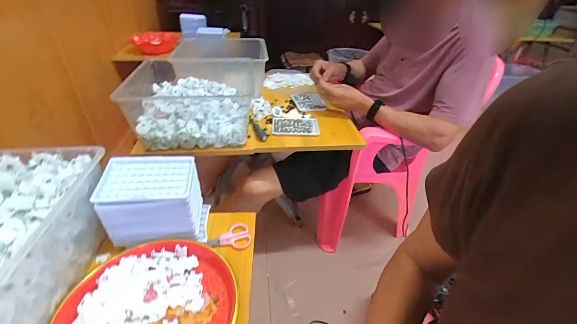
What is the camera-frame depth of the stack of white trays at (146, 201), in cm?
47.4
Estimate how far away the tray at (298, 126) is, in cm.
83.3
